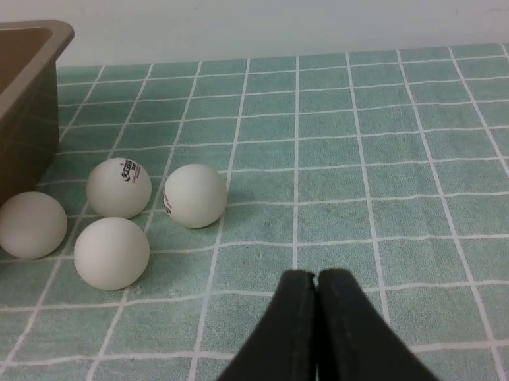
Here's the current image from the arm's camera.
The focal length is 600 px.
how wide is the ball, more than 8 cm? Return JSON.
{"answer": false}
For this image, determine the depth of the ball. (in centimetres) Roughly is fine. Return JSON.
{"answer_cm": 32}
